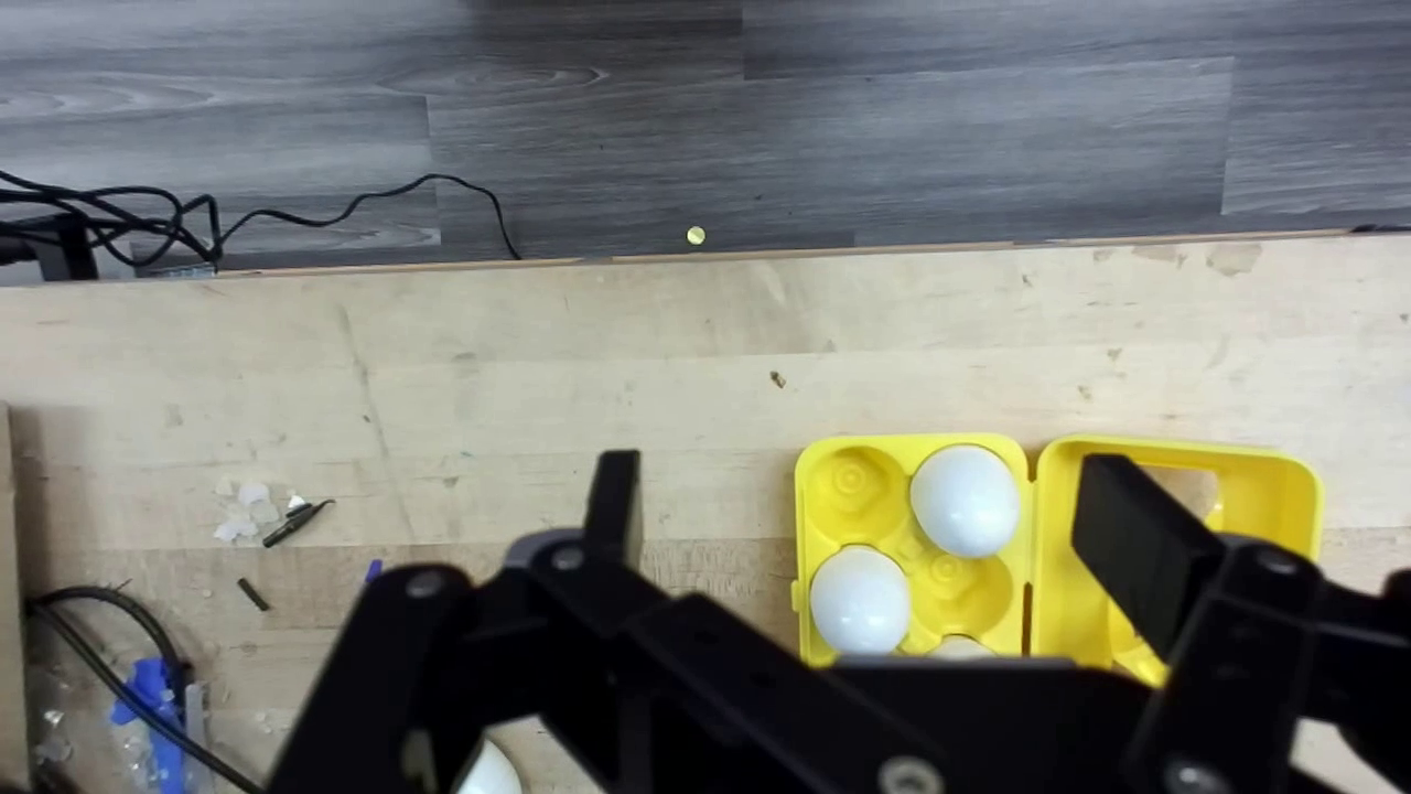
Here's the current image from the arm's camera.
[request] Determine whether the white egg is wider than 29 mm.
1) No
2) Yes
[reply] 2) Yes
[request] Need depth of the white egg from the camera.
1) 558 mm
2) 922 mm
3) 204 mm
4) 338 mm
[reply] 4) 338 mm
[request] Camera-to-counter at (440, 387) range?
1) 193 mm
2) 393 mm
[reply] 2) 393 mm
[request] What is the depth value of the yellow tray?
1) 735 mm
2) 381 mm
[reply] 2) 381 mm
[request] So how far is the counter at (440, 387) from the yellow tray at (960, 590)?
1) 267 mm
2) 559 mm
[reply] 1) 267 mm
